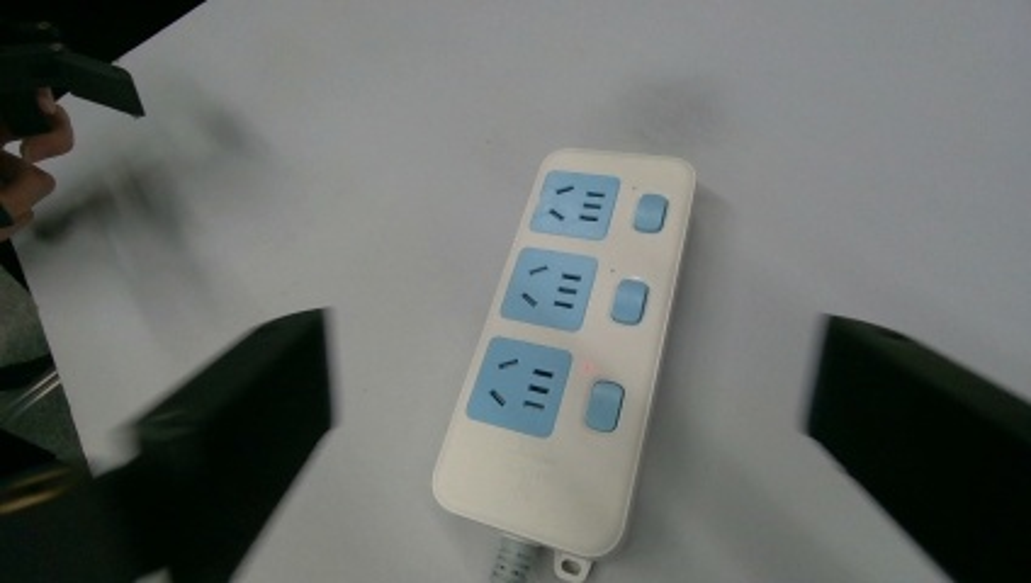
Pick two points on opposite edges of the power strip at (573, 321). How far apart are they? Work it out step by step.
Actual span ~ 16.4 cm
Endpoints: (519, 541), (616, 154)
Span in the image = sqrt((616 - 519)**2 + (541 - 154)**2) = 399 px
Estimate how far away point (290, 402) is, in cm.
8.0
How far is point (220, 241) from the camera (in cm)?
31.9
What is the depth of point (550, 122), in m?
0.30
